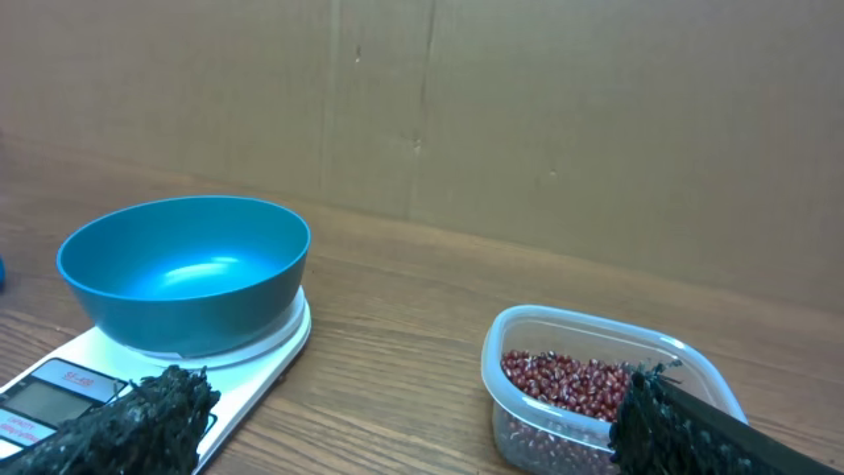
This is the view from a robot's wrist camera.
(1) How far back from the lens is the scale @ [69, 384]?
(A) 0.286 metres
(B) 1.045 metres
(C) 0.547 metres
Solution: A
(2) How far must the jaws travel forward to reach the level of the bowl @ [180, 268]?
(A) 2.257 metres
(B) 0.260 metres
(C) 0.534 metres
(D) 1.098 metres
Solution: B
(3) Estimate how far the bowl @ [180, 268] sits to the left or right of the gripper tips.
(A) left: 0.215 metres
(B) right: 0.215 metres
Solution: A
(4) Should the end effector go left or right so it's aligned with the scale?
(A) left
(B) right
Solution: A
